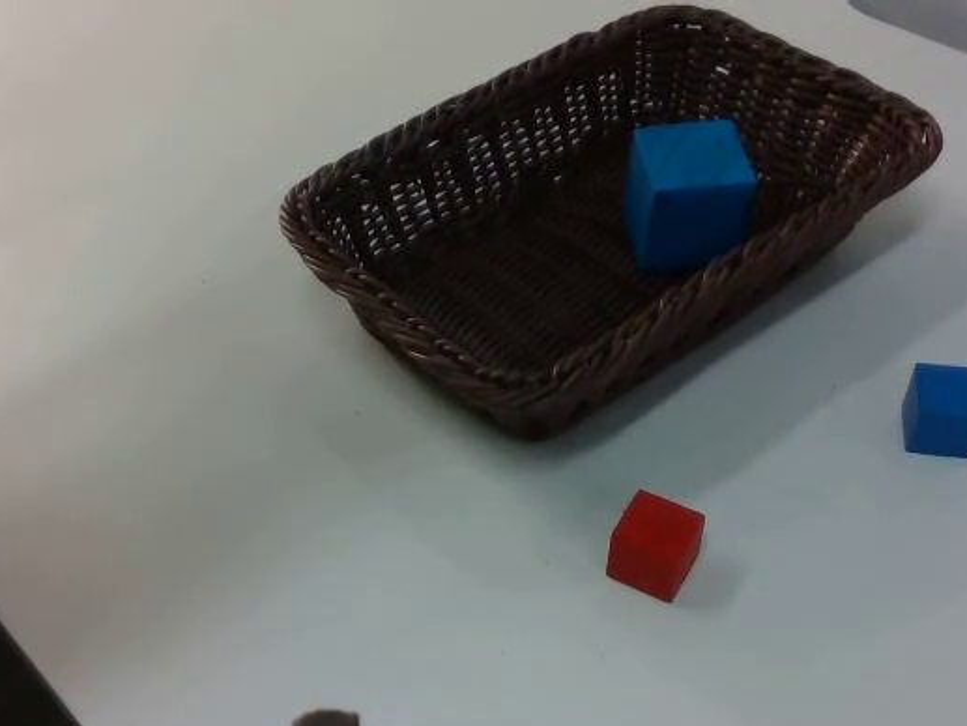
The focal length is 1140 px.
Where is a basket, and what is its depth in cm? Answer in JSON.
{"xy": [431, 279], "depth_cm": 59.9}
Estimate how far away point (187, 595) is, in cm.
48.4
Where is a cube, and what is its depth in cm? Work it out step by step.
Location: (689, 189)
Endpoints: (623, 197), (756, 197)
Size in the image = 756 - 623 = 133 px
Actual size ≈ 6.8 cm
Distance = focal length × actual size / size in the image = 1140 × 6.8 / 133 = 58.3 cm
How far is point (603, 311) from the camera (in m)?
0.57
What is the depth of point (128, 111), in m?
0.74
